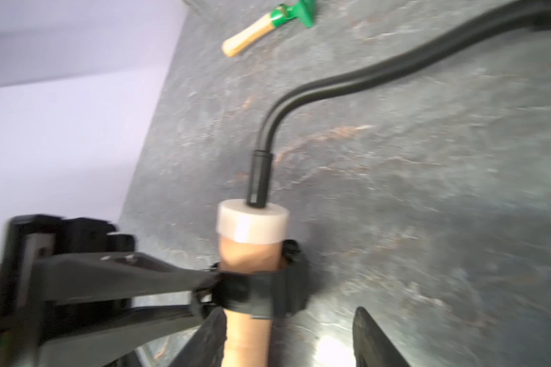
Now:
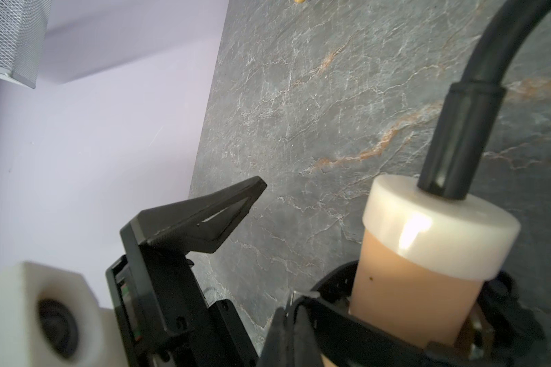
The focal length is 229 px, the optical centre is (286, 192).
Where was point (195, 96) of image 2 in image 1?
[138, 117]
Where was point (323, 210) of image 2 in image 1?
hidden
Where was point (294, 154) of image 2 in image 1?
[221, 169]
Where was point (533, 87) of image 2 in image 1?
[343, 131]
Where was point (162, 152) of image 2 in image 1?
[95, 167]
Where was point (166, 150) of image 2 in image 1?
[101, 165]
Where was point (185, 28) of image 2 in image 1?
[133, 55]
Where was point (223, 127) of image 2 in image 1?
[163, 147]
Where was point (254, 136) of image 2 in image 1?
[190, 155]
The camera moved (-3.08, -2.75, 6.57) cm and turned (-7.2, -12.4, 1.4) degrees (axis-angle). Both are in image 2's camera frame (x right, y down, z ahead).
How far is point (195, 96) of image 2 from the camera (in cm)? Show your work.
Same point in image 1: (138, 117)
Lens distortion: small, but non-square pixels can throw off triangulation
Depth by eye: about 57.7 cm
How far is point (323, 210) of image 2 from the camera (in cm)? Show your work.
Same point in image 1: hidden, so can't triangulate
Depth by eye: about 20.3 cm
